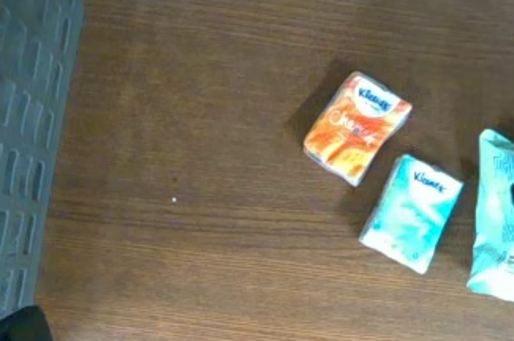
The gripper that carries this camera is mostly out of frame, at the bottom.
Relative to my fingertips, how far to the side is the orange Kleenex tissue pack? (in mm)
41mm right
please estimate depth for the orange Kleenex tissue pack
(in mm)
398mm
